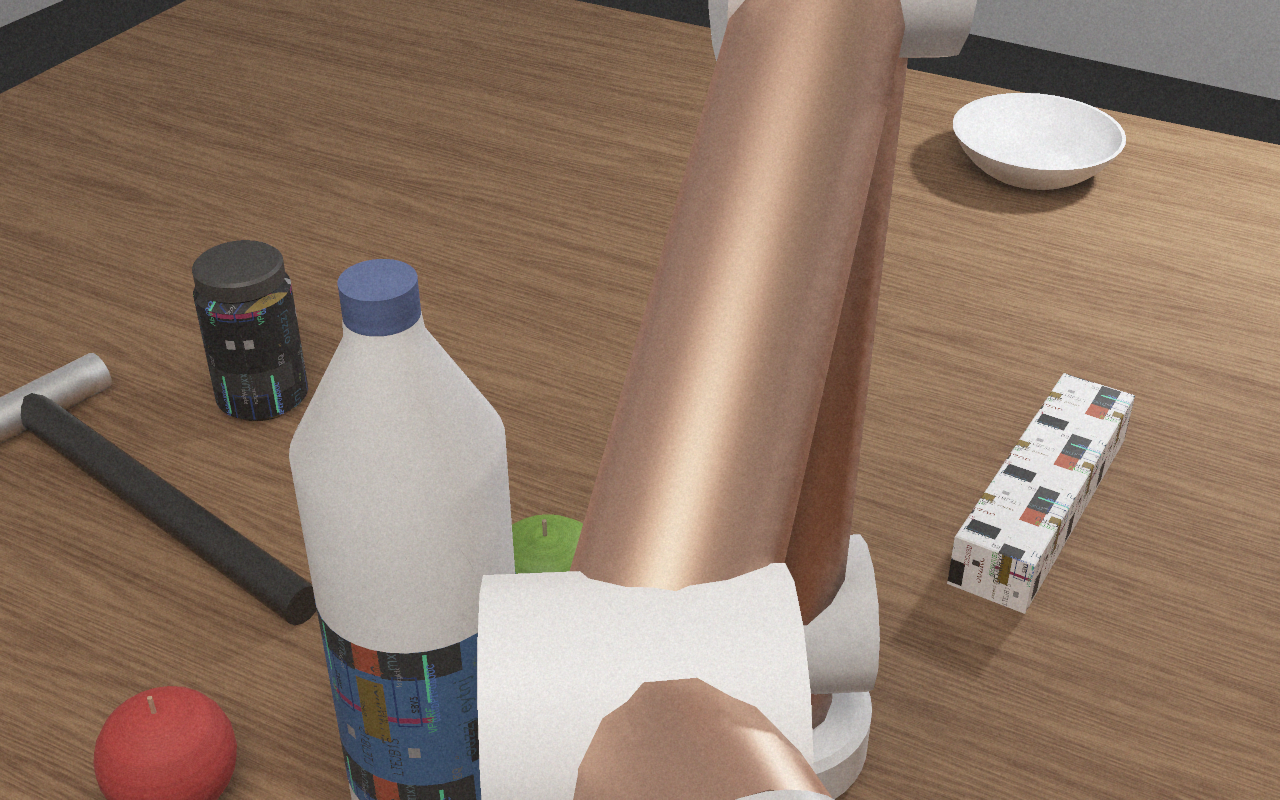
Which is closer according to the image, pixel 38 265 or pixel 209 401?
pixel 209 401

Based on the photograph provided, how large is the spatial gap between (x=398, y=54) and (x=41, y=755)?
0.88 m

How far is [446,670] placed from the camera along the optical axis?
0.64 meters

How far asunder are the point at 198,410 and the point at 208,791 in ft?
1.17

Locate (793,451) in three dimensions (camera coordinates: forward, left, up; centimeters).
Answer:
(42.4, -4.3, -1.5)

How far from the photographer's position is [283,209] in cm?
123.8

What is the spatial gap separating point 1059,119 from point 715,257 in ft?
3.16

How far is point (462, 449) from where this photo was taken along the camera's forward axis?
0.59 meters

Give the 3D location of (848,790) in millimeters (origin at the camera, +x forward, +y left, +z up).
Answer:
(762, -106, -198)

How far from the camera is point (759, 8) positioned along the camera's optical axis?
0.48 meters

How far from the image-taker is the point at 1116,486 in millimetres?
952

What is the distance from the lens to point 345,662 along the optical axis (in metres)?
0.64

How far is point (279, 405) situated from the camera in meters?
1.00

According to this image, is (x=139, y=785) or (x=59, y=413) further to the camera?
(x=59, y=413)

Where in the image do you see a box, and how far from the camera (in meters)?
[1040, 493], 0.888 meters

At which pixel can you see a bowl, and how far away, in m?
(1038, 139), 1.316 m

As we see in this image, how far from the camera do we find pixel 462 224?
1217 mm

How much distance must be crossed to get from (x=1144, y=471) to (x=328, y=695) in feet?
1.73
